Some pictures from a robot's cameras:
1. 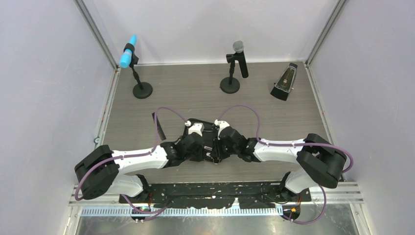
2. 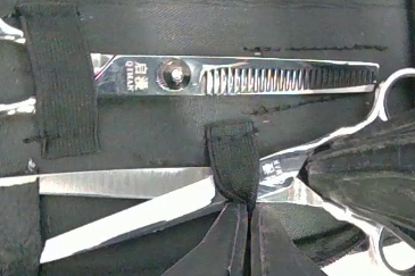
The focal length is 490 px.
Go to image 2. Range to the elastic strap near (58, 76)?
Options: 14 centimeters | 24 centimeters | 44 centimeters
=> 14 centimeters
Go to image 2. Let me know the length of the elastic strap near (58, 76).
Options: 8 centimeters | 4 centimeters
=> 4 centimeters
